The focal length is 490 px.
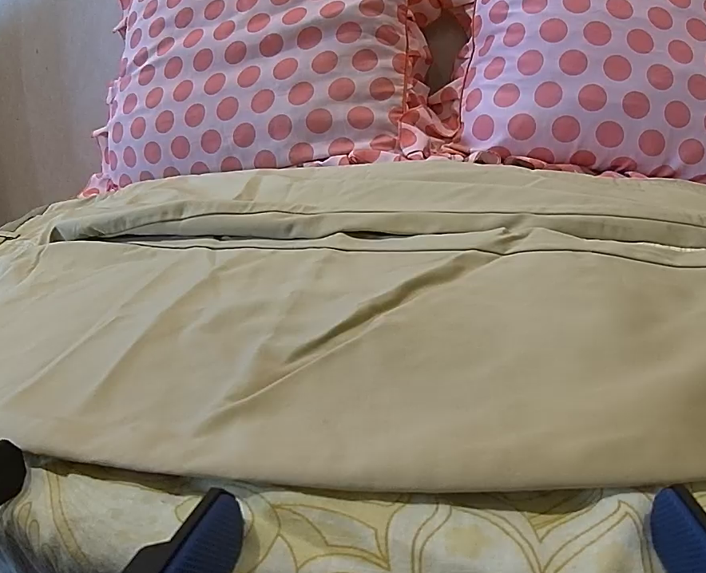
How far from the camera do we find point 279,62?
1.691ft

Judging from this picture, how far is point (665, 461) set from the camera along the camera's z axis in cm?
9.5

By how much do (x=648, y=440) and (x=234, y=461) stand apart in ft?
0.353

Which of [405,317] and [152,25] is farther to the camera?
[152,25]

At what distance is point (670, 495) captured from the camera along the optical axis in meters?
0.081

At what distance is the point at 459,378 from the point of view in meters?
0.149

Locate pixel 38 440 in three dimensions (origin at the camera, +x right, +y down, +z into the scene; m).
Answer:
(-0.112, 0.046, 0.139)

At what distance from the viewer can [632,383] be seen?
0.126 metres

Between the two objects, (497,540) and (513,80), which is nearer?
(497,540)

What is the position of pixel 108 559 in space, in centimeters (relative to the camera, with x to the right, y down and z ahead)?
(-6.8, 6.6, 10.2)

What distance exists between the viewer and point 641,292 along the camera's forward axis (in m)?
0.189

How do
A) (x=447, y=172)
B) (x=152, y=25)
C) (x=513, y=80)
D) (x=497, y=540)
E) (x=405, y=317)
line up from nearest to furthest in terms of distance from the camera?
(x=497, y=540) → (x=405, y=317) → (x=447, y=172) → (x=513, y=80) → (x=152, y=25)

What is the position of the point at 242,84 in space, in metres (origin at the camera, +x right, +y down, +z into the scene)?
(-0.134, -0.232, 0.525)

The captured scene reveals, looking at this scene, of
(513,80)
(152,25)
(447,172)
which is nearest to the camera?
(447,172)

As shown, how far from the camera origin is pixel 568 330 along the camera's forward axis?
16.7 cm

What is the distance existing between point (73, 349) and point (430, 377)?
16.2 cm

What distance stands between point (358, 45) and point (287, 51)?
80 mm

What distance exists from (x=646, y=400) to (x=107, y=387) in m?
0.183

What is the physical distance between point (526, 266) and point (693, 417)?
127mm

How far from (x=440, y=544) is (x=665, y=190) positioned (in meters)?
0.401

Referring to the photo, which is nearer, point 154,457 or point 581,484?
point 581,484

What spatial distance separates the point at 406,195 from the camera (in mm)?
342

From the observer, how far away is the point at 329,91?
50.8cm
